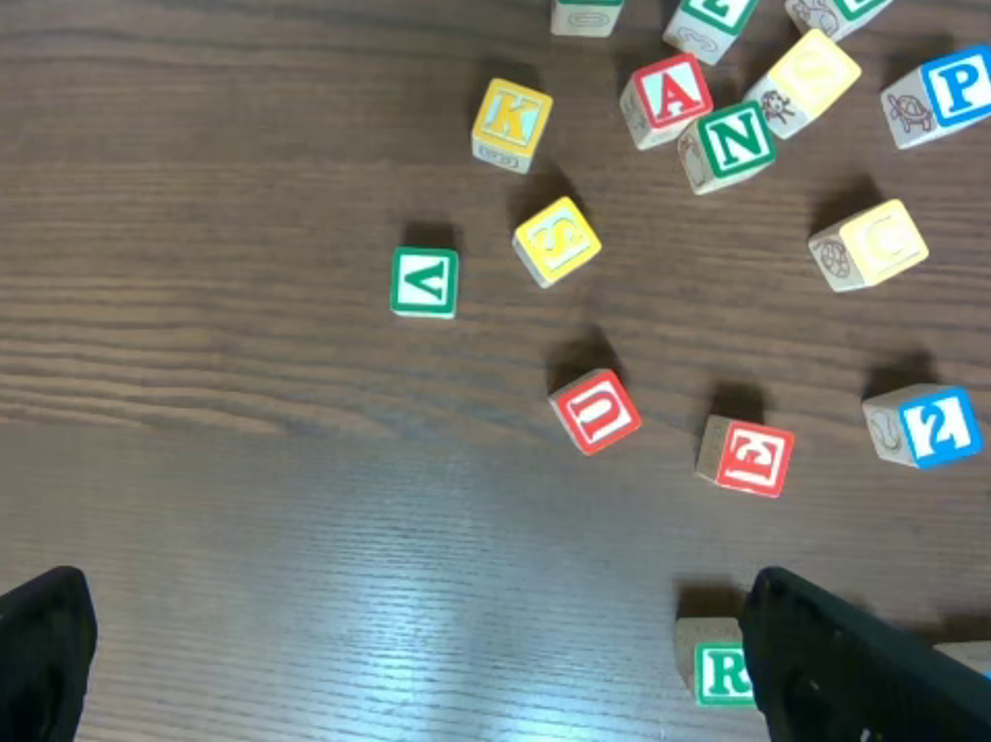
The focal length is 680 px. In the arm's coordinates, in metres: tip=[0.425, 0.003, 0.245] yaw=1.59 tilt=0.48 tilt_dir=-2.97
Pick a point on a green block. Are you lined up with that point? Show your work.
Green block: pixel (421, 266)
Going straight down, the gripper lands at: (448, 444)
Offset right in the picture ≈ -0.012 m
Offset up in the picture ≈ 0.086 m
Picture right, in the arm's axes = (cos(yaw), sin(yaw)) = (cos(1.59), sin(1.59)) = (-0.019, 1.000)
Picture up, in the arm's axes = (-sin(yaw), cos(yaw)) = (-1.000, -0.019)
Move = offset right × picture right + offset up × picture up = -0.012 × (-0.019, 1.000) + 0.086 × (-1.000, -0.019) = (-0.086, -0.014) m
Goal = tip + move = (0.425, 0.003) + (-0.086, -0.014) = (0.339, -0.011) m
Length of the move = √((-0.086)² + (-0.014)²) = 0.087 m
Lined up (within 0.02 m)? 0.087 ≥ 0.02, so no
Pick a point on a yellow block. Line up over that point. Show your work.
Yellow block: pixel (813, 75)
Going straight down, the gripper lands at: (448, 444)
Offset right in the picture ≈ 0.164 m
Offset up in the picture ≈ 0.171 m
Picture right, in the arm's axes = (cos(yaw), sin(yaw)) = (cos(1.59), sin(1.59)) = (-0.019, 1.000)
Picture up, in the arm's axes = (-sin(yaw), cos(yaw)) = (-1.000, -0.019)
Move = offset right × picture right + offset up × picture up = 0.164 × (-0.019, 1.000) + 0.171 × (-1.000, -0.019) = (-0.174, 0.161) m
Goal = tip + move = (0.425, 0.003) + (-0.174, 0.161) = (0.251, 0.164) m
Length of the move = √((-0.174)² + 0.161²) = 0.237 m
Lined up before the move (within 0.02 m)? 0.237 ≥ 0.02, so no
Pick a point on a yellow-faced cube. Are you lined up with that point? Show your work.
Yellow-faced cube: pixel (556, 243)
Going straight down, the gripper lands at: (448, 444)
Offset right in the picture ≈ 0.050 m
Offset up in the picture ≈ 0.097 m
Picture right, in the arm's axes = (cos(yaw), sin(yaw)) = (cos(1.59), sin(1.59)) = (-0.019, 1.000)
Picture up, in the arm's axes = (-sin(yaw), cos(yaw)) = (-1.000, -0.019)
Move = offset right × picture right + offset up × picture up = 0.050 × (-0.019, 1.000) + 0.097 × (-1.000, -0.019) = (-0.098, 0.048) m
Goal = tip + move = (0.425, 0.003) + (-0.098, 0.048) = (0.327, 0.051) m
Length of the move = √((-0.098)² + 0.048²) = 0.109 m
Lined up (within 0.02 m)? 0.109 ≥ 0.02, so no
